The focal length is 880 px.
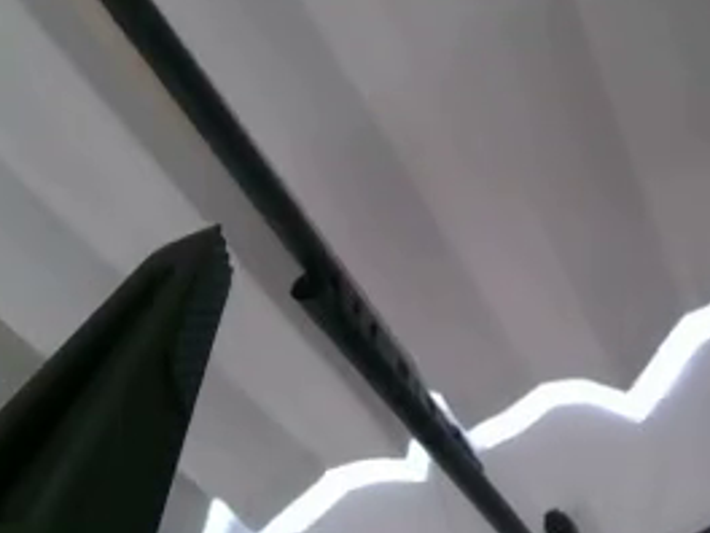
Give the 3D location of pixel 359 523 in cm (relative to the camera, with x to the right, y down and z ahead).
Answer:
(0.9, 36.6, 125.0)

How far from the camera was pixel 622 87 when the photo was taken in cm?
100.8

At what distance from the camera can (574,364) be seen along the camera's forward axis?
120.8 centimetres

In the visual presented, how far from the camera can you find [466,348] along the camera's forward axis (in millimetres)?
1190

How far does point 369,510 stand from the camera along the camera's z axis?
4.127 feet

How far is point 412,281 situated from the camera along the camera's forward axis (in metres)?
1.118

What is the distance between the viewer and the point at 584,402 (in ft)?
3.968

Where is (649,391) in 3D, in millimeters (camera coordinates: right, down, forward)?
(409, 175, 1169)

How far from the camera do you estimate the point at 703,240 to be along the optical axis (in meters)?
1.149

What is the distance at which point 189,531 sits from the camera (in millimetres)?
1274

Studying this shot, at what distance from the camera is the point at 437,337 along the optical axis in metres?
1.175

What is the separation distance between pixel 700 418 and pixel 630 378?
11.4cm

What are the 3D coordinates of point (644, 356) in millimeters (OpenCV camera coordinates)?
(406, 128, 1183)
